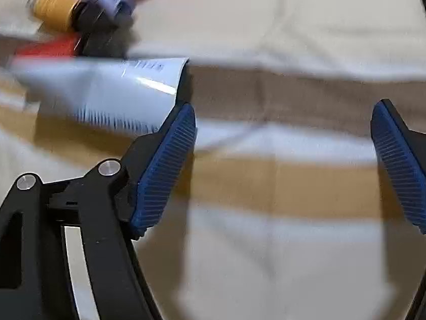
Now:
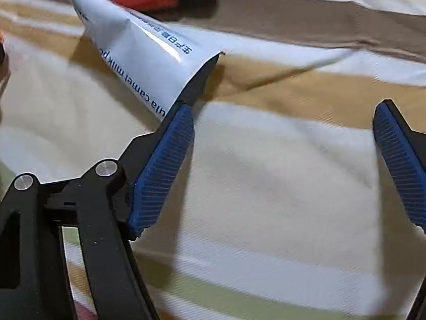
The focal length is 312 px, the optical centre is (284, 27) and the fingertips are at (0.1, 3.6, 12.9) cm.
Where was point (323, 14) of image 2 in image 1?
[228, 83]
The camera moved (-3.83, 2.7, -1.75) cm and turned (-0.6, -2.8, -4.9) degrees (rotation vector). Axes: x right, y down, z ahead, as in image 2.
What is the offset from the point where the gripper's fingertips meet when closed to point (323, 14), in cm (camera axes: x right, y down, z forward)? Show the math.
In image 1: (228, 83)
Lens distortion: small
Without the rotation = (228, 83) rotated by (0.6, 2.8, 4.9) degrees = (239, 75)
Shift in x = 239 - 323 = -84 px
Pixels from centre = 239 - 284 = -45 px
Depth = (focal length * move right - pixels from centre * move ahead) / shift = (312 * (-3.83) - (-45) * (-1.75)) / (-84) = (-1194.96 - 78.75) / (-84) = -1273.71 / (-84) = 15.2 cm
Right of the camera = (x - centre x) * depth / focal length = (323 - 284) * 15.2 / 312 = 1.9 cm
Down from the camera = (y - centre y) * depth / focal length = (14 - 27) * 15.2 / 312 = -0.6 cm
Offset = (right, down, depth) - fingertips = (1.9, -0.6, 15.2) - (0.1, 3.6, 12.9) = (1.8, -4.2, 2.3) cm
Would closing now pinch that exact spot? no
